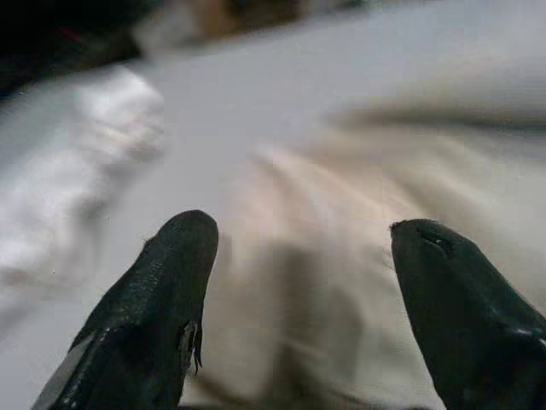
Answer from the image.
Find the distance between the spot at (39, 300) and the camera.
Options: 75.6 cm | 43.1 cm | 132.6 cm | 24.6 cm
24.6 cm

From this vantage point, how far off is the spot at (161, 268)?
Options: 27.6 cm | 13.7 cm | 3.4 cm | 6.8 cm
6.8 cm

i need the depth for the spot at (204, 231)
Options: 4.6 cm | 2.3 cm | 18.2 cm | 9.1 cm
9.1 cm

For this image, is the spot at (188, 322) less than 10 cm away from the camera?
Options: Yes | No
Yes

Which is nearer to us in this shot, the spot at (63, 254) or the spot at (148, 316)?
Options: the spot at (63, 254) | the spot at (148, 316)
the spot at (148, 316)

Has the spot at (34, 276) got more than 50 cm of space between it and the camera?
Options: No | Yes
No

